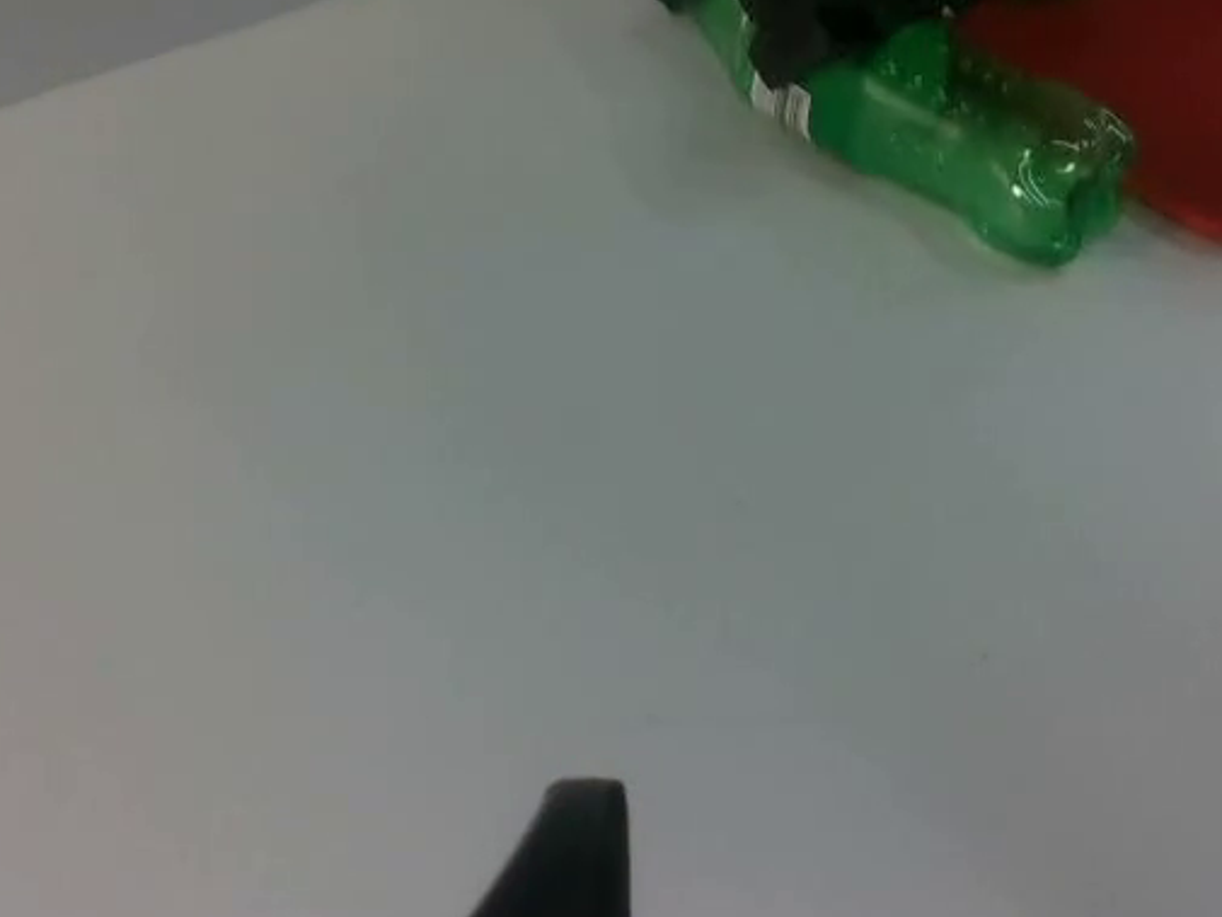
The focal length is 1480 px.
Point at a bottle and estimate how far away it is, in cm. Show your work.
Location: (1015, 153)
Endpoints: (844, 159), (921, 22)
Apparent span = sqrt((921 - 844)^2 + (159 - 22)^2) = 157 px
True span ≈ 6.1 cm
Distance from the camera = focal length * true span / apparent span = 1480 * 6.1 / 157 = 57.5 cm
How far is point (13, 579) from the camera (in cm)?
51.0
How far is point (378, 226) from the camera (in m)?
0.618
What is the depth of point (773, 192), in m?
0.612
